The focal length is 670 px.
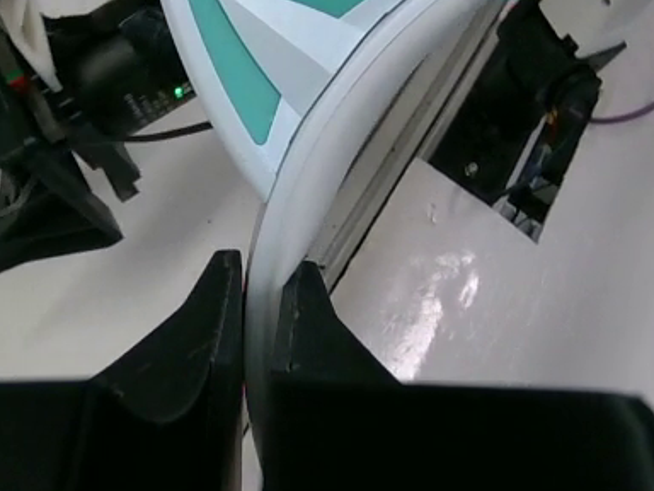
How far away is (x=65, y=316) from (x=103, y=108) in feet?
0.752

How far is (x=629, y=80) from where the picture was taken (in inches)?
27.53

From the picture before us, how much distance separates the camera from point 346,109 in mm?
118

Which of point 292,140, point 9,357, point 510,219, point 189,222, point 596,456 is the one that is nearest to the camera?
point 596,456

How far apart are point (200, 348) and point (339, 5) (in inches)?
2.45

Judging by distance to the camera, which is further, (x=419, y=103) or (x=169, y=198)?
(x=419, y=103)

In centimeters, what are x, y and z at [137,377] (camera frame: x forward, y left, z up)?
(8.2, 2.3, -1.6)

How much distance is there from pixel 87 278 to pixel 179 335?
1.326 ft

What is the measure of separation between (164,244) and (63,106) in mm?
246

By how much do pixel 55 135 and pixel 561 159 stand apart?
48.0 cm

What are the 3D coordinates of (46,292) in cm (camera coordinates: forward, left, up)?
(46.2, 19.6, -3.3)

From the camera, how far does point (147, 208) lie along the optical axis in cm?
50.5

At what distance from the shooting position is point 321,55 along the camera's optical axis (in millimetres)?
115

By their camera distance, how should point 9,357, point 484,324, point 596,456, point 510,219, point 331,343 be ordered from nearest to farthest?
point 596,456, point 331,343, point 9,357, point 484,324, point 510,219

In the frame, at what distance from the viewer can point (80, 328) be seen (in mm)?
462

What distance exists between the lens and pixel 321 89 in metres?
0.117

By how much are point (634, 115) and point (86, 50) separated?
58.5 centimetres

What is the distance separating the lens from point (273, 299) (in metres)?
0.120

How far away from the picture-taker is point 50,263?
0.470m

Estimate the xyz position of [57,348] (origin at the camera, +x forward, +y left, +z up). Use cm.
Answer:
(45.2, 18.4, -7.0)

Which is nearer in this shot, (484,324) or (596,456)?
(596,456)

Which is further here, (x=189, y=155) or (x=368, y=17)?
(x=189, y=155)

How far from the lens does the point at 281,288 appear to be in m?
0.123
